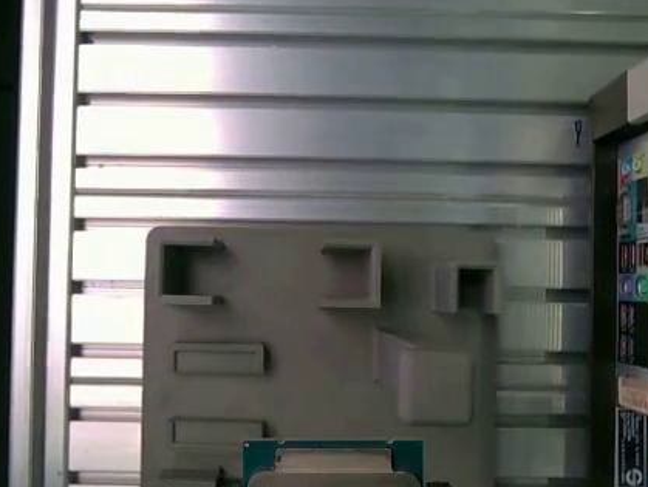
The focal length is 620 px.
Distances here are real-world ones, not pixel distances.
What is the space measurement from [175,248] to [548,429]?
0.258 m

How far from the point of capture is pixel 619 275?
37.4 cm

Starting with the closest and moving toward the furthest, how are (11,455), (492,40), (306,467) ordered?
(306,467) < (11,455) < (492,40)

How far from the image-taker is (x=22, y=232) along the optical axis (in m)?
0.379

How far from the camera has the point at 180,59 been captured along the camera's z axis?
394mm

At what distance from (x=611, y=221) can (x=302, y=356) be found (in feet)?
0.671

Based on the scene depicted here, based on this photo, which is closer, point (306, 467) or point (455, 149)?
point (306, 467)

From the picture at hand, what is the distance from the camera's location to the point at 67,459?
37.1 cm

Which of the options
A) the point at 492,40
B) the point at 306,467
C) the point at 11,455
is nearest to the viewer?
the point at 306,467

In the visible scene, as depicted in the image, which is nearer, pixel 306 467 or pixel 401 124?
pixel 306 467

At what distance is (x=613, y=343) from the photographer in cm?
37.5

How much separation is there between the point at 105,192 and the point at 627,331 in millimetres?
329

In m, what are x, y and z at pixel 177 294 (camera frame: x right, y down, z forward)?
(-0.088, 0.030, 0.361)

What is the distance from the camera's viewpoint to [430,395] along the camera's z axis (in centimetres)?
23.9

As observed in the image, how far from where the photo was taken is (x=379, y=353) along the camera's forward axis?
1.205ft

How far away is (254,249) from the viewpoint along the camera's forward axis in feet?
1.248

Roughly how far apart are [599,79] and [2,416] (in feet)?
3.992

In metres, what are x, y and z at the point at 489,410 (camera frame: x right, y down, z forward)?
(0.102, 0.104, 0.381)

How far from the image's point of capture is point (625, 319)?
0.367 meters

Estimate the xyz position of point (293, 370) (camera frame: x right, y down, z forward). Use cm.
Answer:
(-1.9, 7.8, 37.5)

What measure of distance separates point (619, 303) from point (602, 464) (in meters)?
0.099

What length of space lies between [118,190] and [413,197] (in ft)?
0.615
